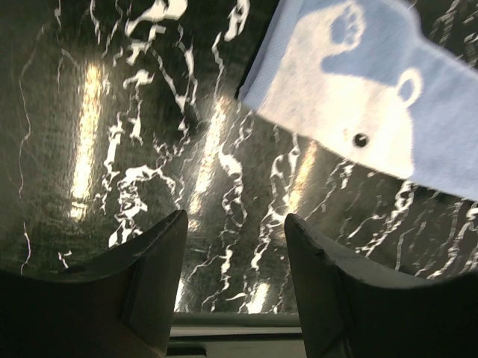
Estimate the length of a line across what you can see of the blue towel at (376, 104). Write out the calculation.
Real size ≈ 14.2 cm
Edges: (351, 160), (417, 15)
Apparent size = √((417 - 351)² + (160 - 15)²) = 159 px
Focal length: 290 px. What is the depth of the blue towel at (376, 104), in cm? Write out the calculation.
Depth = focal length · real size / apparent size = 290 · 14.2 / 159 = 25.9 cm
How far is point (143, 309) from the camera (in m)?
0.085
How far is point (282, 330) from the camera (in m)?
0.371
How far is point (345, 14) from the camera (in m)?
0.242
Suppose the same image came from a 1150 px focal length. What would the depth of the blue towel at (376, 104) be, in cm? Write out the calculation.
Depth = focal length · real size / apparent size = 1150 · 14.2 / 159 = 102.7 cm
